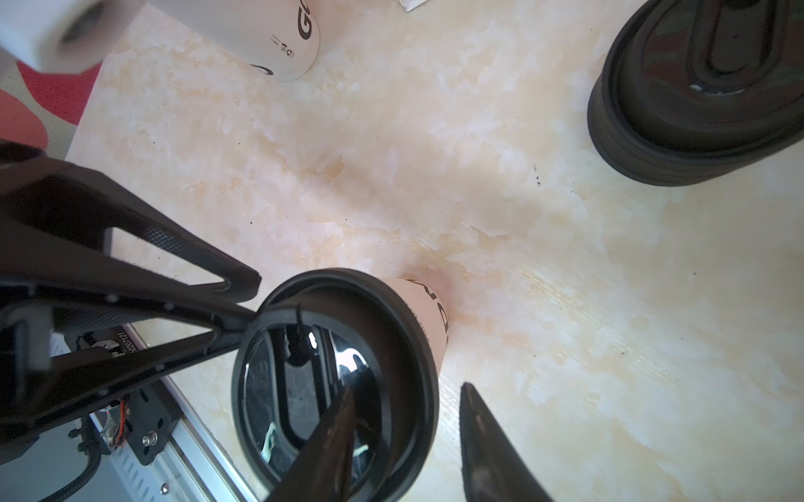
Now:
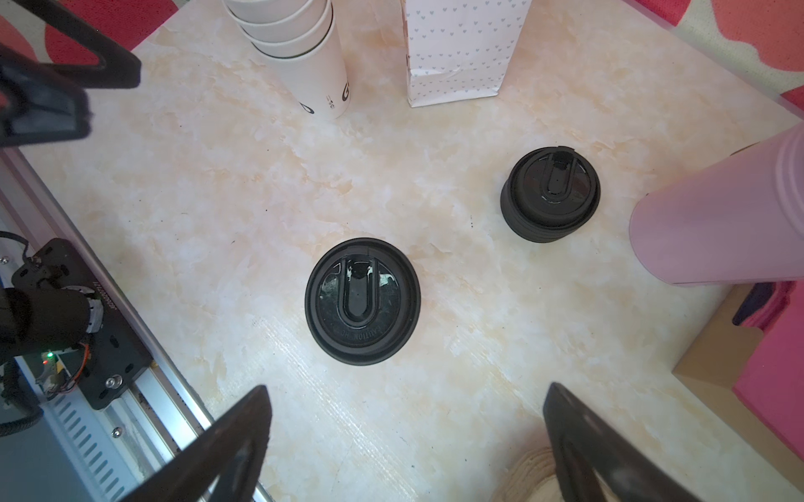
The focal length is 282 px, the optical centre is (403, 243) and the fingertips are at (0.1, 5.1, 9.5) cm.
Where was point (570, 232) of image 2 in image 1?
[770, 153]
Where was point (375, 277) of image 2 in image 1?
[326, 362]
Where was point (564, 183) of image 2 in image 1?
[756, 40]
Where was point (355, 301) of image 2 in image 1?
[298, 413]
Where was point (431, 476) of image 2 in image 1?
out of view
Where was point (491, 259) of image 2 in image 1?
[584, 235]
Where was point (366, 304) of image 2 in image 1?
[318, 415]
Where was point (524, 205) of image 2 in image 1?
[648, 118]
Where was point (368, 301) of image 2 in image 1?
[320, 409]
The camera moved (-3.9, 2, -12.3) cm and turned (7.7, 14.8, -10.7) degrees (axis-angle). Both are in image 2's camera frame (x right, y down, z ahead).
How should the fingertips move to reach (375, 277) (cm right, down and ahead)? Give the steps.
Match in image 1: (326, 362)
Lens distortion: small
With the camera's turn undone = (326, 362) rotated by (-7.7, -14.8, 10.7) degrees = (200, 401)
Parallax in x = 200 - 375 = -175 px
Pixels from centre = 200 - 403 = -203 px
Depth = (focal length · move right - pixels from centre · move ahead) / parallax = (282 · (-3.9) - (-203) · (-12.3)) / (-175) = (-1099.8 - 2496.9) / (-175) = -3596.7 / (-175) = 20.6 cm
Right of the camera ≈ -2.0 cm
Down from the camera ≈ 2.3 cm
From the fingertips = (right, down, depth) - fingertips = (-2.0, 2.3, 20.6) - (0.1, 5.1, 9.5) = (-2.1, -2.8, 11.1) cm
Is that point where the fingertips would close? no
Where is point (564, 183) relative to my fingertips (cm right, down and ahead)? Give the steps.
Match in image 1: (756, 40)
Lens distortion: small
With the camera's turn undone = (756, 40) rotated by (-7.7, -14.8, 10.7) degrees = (617, 173)
Parallax in x = 617 - 564 = 53 px
Pixels from centre = 617 - 403 = 214 px
Depth = (focal length · move right - pixels from centre · move ahead) / parallax = (282 · (-3.9) - 214 · (-12.3)) / 53 = (-1099.8 - (-2632.2)) / 53 = 1532.4 / 53 = 28.9 cm
Right of the camera ≈ 16.5 cm
Down from the camera ≈ -5.7 cm
From the fingertips = (right, down, depth) - fingertips = (16.5, -5.7, 28.9) - (0.1, 5.1, 9.5) = (16.4, -10.8, 19.4) cm
Is that point where the fingertips would close? no
